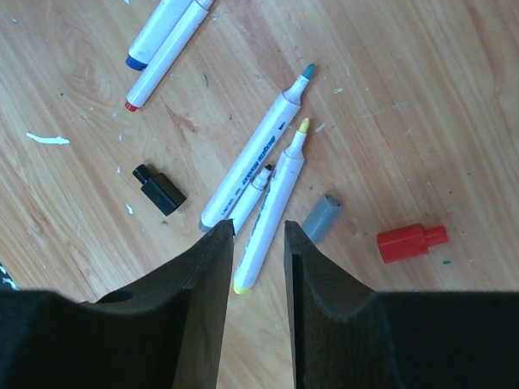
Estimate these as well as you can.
Operator: Is the red cap located at (405, 242)'s pixel column index in the image lower than the black cap located at (158, 188)'s?
Robot: no
Operator: Pushing the black cap located at (158, 188) in a straight line until it touches the grey cap located at (327, 208): which way does the black cap located at (158, 188) travel in the camera's view, right or left?
Robot: right
Operator: If you sort the grey cap located at (327, 208) and the red cap located at (405, 242) by negative x ascending, which is at index 0, the red cap located at (405, 242) or the grey cap located at (327, 208)?
Robot: the red cap
